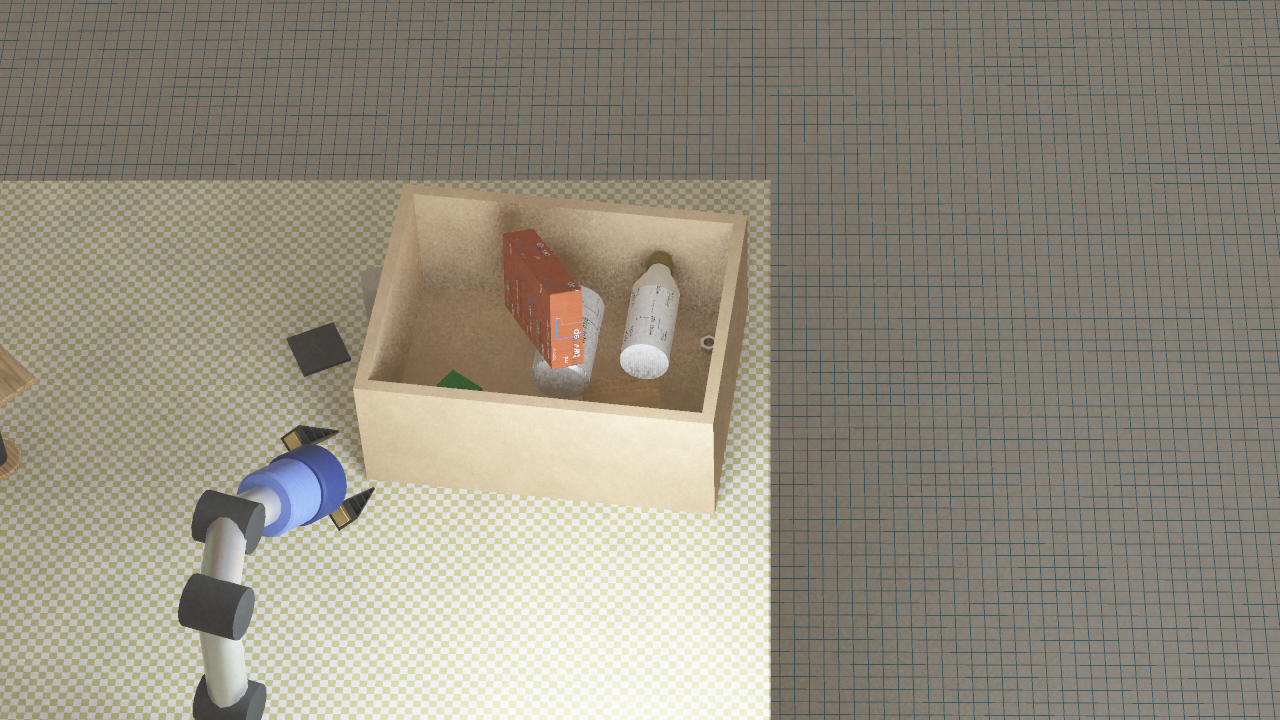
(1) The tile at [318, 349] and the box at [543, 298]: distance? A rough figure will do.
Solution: Around 0.4 m, point to point.
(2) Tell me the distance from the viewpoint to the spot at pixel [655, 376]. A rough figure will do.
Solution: Close to 3.8 m.
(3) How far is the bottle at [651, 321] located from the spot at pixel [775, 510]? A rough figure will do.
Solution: Somewhere around 0.8 m.
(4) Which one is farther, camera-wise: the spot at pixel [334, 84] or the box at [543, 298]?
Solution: The spot at pixel [334, 84] is the farther one.
